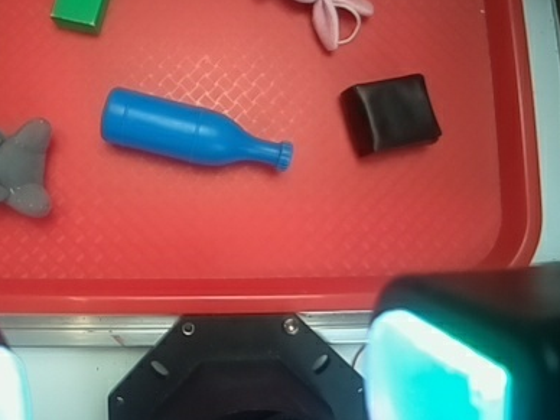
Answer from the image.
Query: Depth to the blue bottle located at (186,132), please. Tell me briefly.
Result: 25.3 cm, roughly.
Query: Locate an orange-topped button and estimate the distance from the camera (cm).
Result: I'd need a view that shows the orange-topped button, and this one doesn't.
Query: Tell me the distance from the viewpoint to the spot at (136,129). Tell me briefly.
Result: Approximately 24.9 cm.
